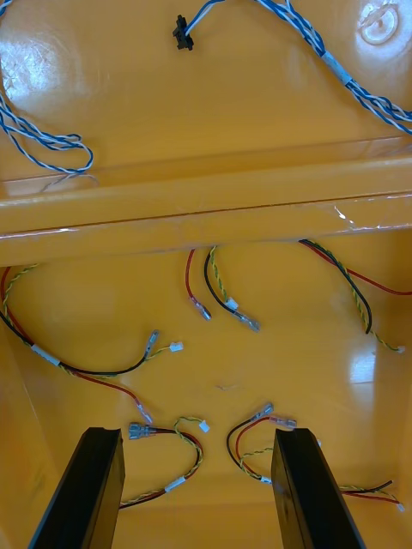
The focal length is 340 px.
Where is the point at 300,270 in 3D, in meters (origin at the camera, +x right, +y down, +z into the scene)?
(0.067, -0.002, 0.224)

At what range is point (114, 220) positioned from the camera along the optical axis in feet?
0.490

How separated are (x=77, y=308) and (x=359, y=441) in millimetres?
250

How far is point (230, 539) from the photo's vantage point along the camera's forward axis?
0.295m

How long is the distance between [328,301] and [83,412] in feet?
0.684

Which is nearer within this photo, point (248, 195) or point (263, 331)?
point (248, 195)

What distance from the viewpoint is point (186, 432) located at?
278 millimetres

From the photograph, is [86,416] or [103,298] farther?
[86,416]

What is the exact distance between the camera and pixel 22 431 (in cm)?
26.4

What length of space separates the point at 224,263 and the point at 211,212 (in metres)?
0.080

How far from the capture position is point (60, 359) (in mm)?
254

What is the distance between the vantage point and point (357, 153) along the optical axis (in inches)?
6.25

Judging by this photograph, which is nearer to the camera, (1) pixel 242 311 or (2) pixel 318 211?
(2) pixel 318 211

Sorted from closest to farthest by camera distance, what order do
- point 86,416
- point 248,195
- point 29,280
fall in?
point 248,195
point 29,280
point 86,416

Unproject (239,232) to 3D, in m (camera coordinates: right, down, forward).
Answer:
(0.018, -0.018, 0.150)

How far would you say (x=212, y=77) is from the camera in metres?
0.183

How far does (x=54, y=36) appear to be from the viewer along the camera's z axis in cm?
17.7

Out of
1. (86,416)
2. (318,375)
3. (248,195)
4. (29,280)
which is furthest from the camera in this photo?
(86,416)

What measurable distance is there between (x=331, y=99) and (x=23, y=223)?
6.78 inches

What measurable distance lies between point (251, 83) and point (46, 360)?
0.234m

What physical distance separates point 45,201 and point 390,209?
15.0 centimetres

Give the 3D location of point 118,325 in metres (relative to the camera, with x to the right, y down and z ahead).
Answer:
(-0.057, 0.037, 0.242)

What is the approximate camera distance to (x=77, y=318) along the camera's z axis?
9.48 inches
